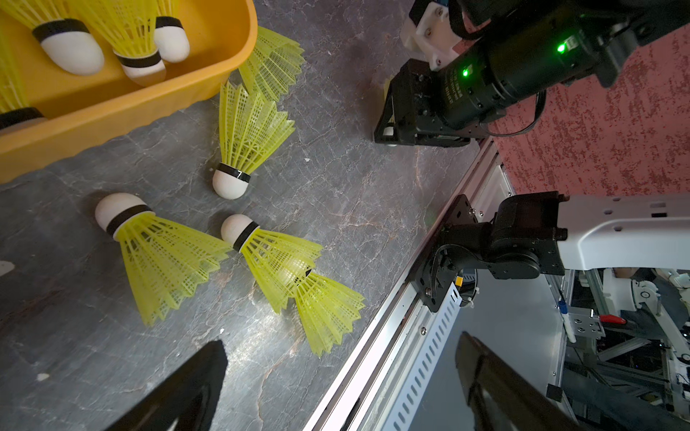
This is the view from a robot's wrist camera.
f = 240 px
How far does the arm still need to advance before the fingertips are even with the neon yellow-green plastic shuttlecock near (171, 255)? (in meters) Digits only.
0.062
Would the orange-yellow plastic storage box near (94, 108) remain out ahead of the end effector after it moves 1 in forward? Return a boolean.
True
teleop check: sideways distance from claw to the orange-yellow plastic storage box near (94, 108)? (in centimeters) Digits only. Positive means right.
-12.2
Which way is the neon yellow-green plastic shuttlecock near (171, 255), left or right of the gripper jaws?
left
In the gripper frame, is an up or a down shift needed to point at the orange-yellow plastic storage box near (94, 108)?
up
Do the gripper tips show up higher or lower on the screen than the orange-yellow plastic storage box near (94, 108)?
Lower
